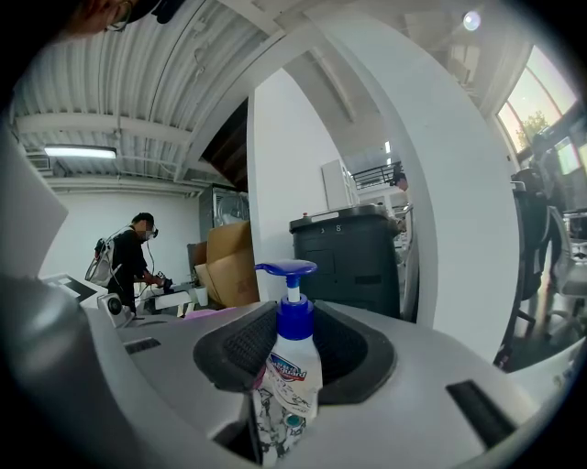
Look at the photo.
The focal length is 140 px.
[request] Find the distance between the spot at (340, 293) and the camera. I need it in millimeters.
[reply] Close to 606 mm.
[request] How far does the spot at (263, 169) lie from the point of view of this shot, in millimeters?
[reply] About 898 mm from the camera.
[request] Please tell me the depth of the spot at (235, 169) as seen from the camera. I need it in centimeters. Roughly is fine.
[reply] Estimated at 209 cm.
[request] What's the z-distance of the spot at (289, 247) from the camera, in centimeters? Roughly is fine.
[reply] The spot at (289, 247) sits about 100 cm away.
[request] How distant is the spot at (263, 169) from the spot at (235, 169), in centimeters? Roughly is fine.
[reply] It comes to 155 cm.
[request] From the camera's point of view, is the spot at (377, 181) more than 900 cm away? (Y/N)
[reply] N
